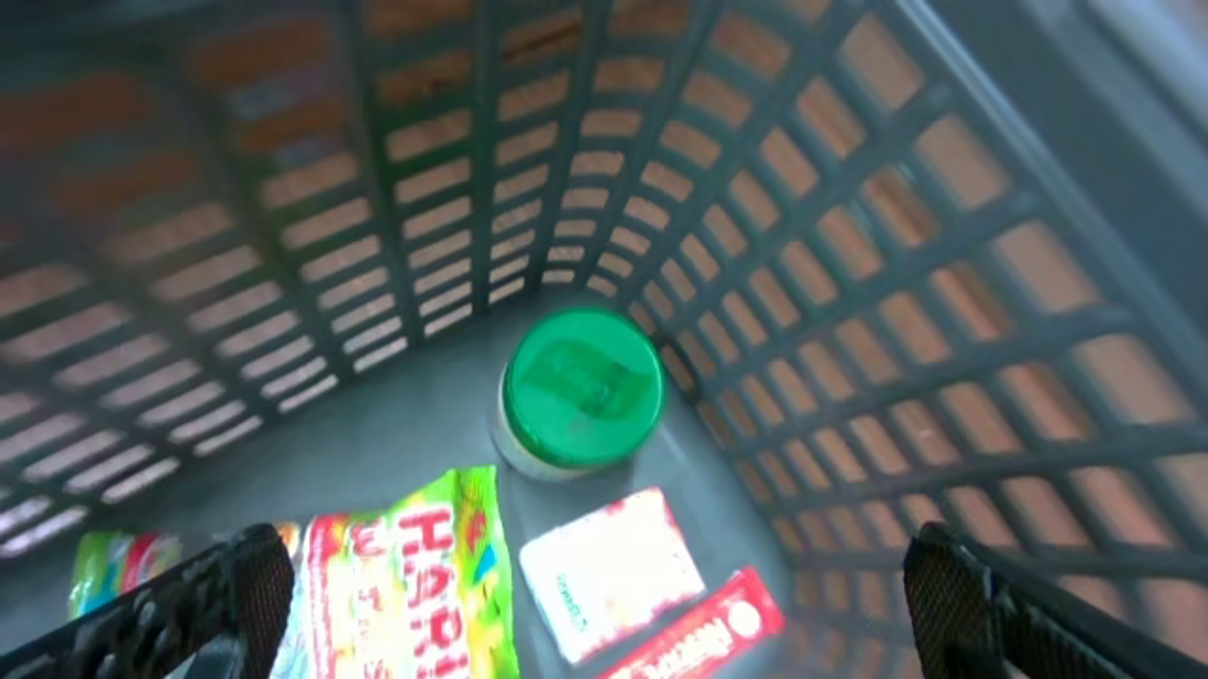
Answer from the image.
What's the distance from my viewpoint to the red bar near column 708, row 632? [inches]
Somewhere near 11.9 inches.
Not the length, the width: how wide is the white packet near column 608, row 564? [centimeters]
About 7.6 centimeters.
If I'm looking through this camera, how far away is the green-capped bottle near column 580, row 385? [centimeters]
The depth is 25.3 centimeters.
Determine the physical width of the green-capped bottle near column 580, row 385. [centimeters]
Somewhere near 6.7 centimeters.
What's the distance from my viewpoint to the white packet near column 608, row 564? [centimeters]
Depth: 29.0 centimeters.
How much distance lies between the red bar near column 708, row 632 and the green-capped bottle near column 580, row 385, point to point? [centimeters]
14.9 centimeters or so.
